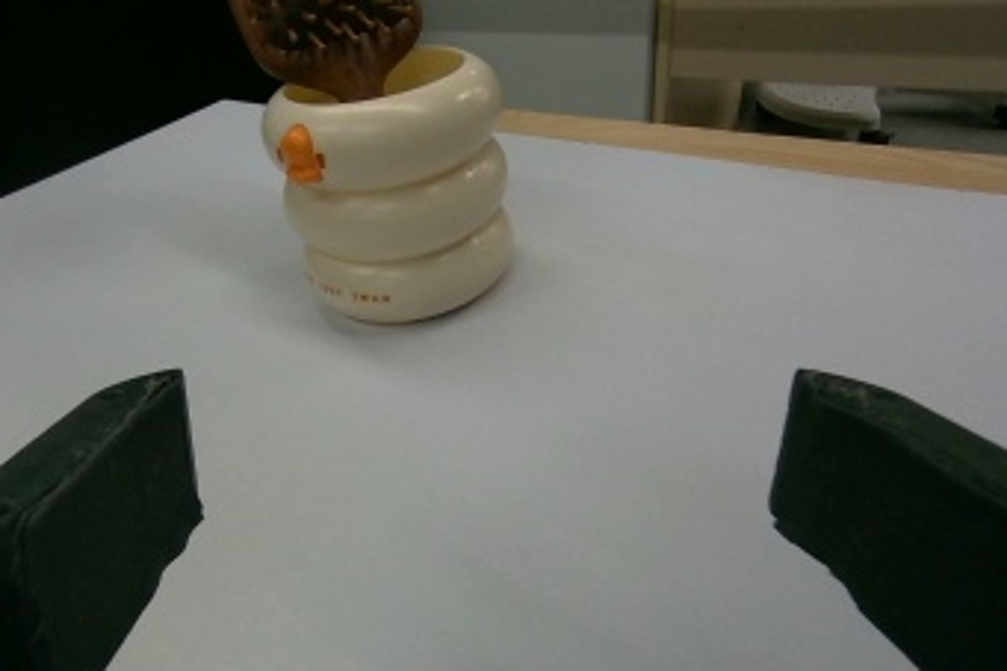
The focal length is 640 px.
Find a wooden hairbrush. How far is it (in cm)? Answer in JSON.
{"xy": [326, 45], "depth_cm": 26.2}
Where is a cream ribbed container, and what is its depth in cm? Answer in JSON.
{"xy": [391, 164], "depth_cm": 24.3}
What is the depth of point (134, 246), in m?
0.407
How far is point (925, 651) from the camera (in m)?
0.072
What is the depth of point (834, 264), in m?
0.282
